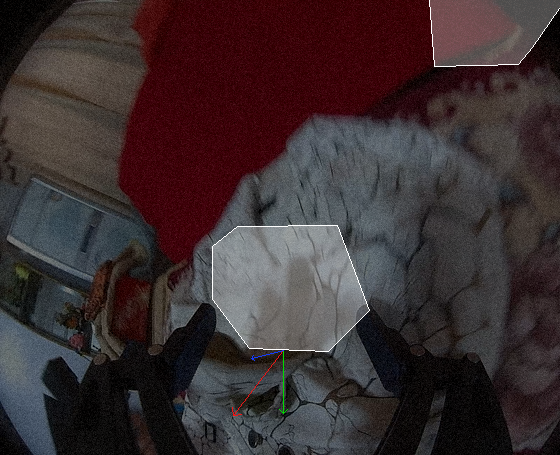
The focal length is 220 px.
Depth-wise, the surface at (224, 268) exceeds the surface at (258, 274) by 8.4cm.
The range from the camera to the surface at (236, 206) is 31.3cm.
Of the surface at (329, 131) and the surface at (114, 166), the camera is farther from the surface at (114, 166).
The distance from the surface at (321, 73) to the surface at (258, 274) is 31.9cm.
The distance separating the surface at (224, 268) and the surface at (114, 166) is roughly 110.8cm.
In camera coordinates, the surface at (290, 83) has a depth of 29.3cm.
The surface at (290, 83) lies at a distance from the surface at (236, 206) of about 23.2cm.
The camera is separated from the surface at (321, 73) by 25.9cm.
